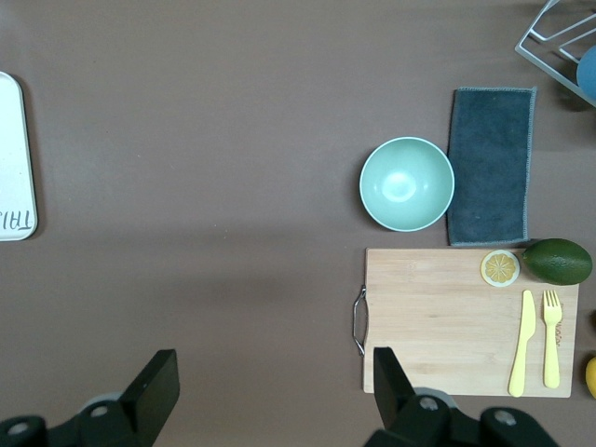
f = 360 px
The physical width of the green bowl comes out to 13 cm.
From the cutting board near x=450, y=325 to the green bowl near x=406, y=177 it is 24 cm.
